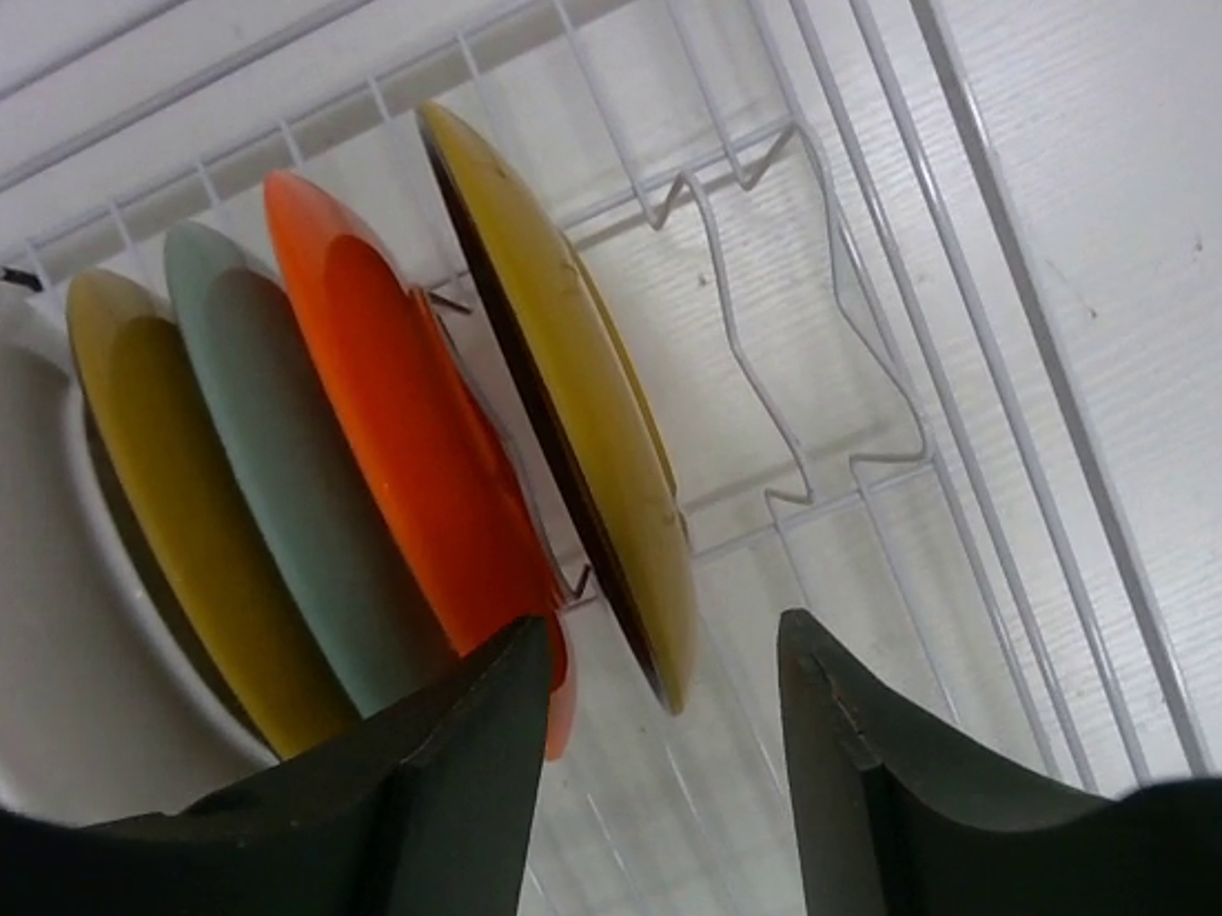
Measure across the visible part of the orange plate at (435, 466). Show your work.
Physical span ~ 13.5 cm
Opposite edges: (287, 170), (569, 734)
Apparent span = sqrt((569 - 287)**2 + (734 - 170)**2) = 631 px
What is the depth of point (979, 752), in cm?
8.6
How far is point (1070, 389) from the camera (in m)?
0.28
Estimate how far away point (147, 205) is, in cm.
28.2
